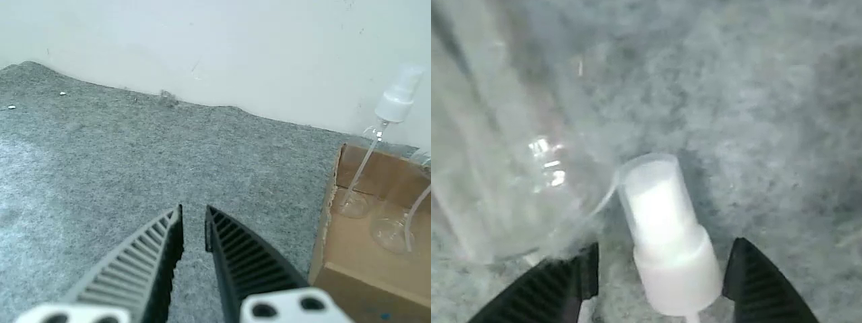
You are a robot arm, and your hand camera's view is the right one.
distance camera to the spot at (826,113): 10.5 centimeters.
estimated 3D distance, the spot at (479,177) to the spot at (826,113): 9.7 centimeters.
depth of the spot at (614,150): 11.3 centimeters.
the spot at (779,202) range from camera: 11.8 centimeters.
